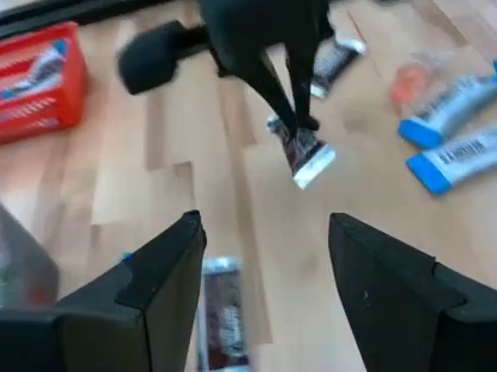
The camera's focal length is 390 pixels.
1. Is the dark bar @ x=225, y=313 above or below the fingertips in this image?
Below
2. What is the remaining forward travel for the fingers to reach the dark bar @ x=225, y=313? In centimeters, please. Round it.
Approx. 9cm
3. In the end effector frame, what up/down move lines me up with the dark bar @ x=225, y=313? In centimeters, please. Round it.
Down: 11cm
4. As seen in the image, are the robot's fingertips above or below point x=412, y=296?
Above
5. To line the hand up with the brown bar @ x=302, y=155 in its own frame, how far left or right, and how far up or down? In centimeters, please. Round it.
Right: 4cm, down: 3cm
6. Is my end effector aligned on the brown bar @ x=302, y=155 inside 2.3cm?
No
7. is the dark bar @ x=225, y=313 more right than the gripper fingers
No
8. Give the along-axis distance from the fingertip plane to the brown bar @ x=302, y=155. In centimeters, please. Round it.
Approx. 15cm
